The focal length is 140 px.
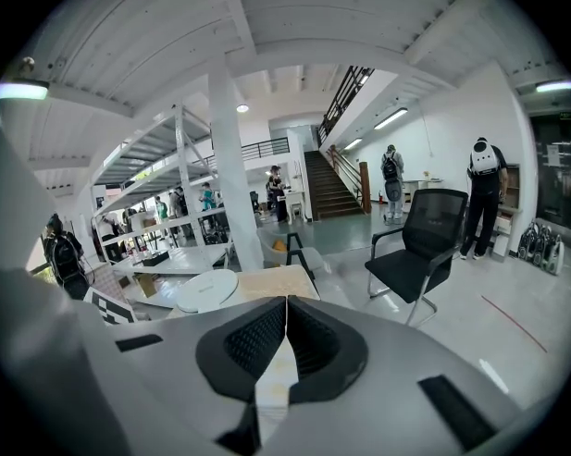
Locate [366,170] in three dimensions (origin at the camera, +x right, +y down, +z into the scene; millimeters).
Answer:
(1880, -1330, 2845)

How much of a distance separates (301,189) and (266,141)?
162.09 inches

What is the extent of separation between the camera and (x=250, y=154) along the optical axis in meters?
5.995

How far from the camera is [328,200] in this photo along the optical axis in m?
3.562

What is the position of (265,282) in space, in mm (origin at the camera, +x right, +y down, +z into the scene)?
(-101, 270, 664)

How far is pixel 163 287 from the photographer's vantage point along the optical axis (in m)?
1.545

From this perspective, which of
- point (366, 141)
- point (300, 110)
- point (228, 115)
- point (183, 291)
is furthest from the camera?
point (300, 110)

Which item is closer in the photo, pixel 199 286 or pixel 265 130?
pixel 199 286

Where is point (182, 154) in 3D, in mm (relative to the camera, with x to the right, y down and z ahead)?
(-718, -517, 787)

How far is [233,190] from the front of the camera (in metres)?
1.301

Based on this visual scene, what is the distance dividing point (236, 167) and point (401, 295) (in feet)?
5.405

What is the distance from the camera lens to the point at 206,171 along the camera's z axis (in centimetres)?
128.8

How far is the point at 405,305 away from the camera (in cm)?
91.6

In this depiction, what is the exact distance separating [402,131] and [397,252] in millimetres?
3458

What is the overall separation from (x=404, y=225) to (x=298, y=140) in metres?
2.807

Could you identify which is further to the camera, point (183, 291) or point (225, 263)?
point (225, 263)

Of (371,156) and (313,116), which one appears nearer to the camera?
(371,156)

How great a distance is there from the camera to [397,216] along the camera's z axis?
2.397m

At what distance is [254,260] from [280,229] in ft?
5.443

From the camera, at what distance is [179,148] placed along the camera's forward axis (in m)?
0.766

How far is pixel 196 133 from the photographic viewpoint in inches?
44.86

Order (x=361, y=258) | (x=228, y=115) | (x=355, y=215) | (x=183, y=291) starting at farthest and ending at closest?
(x=355, y=215) > (x=361, y=258) > (x=228, y=115) > (x=183, y=291)

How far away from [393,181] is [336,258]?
6.756ft
